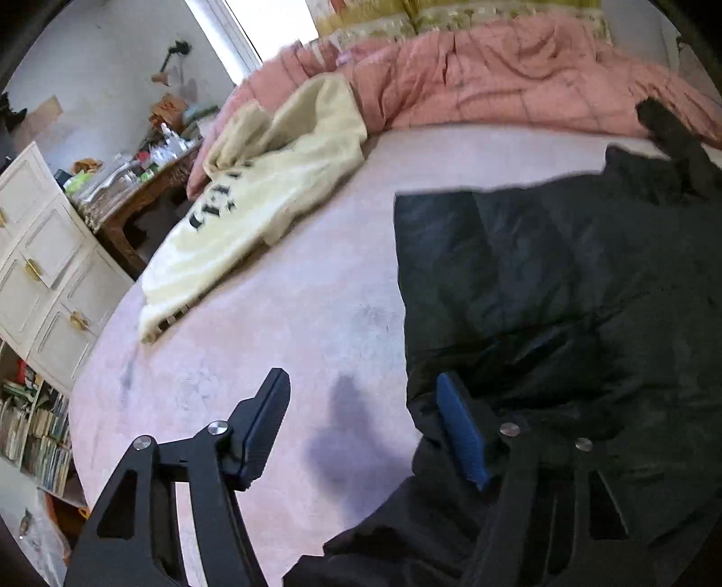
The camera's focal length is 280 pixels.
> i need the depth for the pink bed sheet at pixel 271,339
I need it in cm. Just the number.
20.9
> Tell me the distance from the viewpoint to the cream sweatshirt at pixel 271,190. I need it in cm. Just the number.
32.3
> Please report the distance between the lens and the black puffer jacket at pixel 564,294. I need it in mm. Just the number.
117
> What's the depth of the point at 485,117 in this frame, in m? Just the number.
0.338
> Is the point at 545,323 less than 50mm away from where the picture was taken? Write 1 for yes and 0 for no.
0
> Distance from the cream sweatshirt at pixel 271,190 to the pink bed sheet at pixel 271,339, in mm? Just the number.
211
